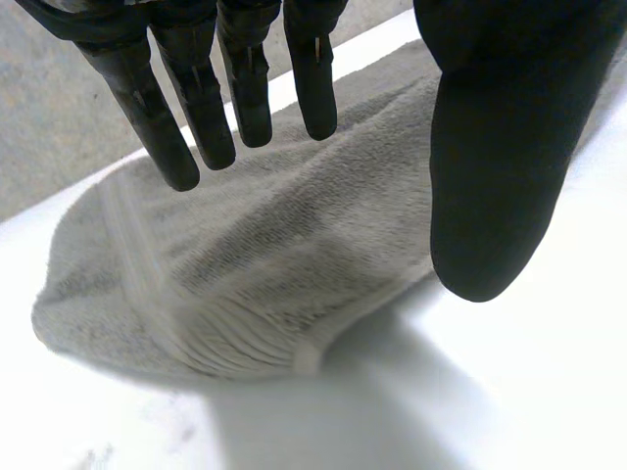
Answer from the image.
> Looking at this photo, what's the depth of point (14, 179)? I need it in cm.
58.4
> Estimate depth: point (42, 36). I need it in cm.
54.0
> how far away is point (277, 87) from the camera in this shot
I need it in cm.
67.1
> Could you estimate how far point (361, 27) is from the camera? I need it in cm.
76.4
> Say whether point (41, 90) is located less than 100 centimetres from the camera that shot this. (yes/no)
Yes
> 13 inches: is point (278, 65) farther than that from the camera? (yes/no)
Yes
